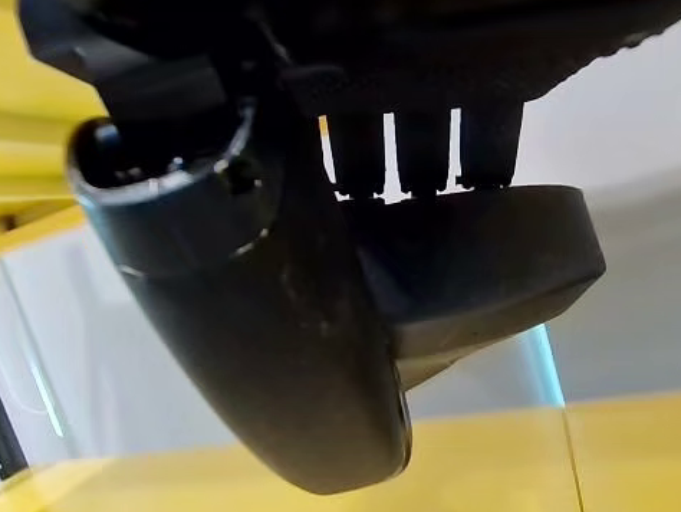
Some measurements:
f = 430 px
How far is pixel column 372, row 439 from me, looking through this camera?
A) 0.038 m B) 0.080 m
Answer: B)
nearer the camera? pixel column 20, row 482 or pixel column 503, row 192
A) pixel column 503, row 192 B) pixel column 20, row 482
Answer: A)
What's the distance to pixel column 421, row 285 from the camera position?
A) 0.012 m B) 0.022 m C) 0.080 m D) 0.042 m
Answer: C)
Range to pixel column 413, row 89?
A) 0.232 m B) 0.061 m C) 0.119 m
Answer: B)
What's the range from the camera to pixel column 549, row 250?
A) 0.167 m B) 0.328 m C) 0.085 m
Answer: C)
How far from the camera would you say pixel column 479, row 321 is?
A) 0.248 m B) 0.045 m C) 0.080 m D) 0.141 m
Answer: C)
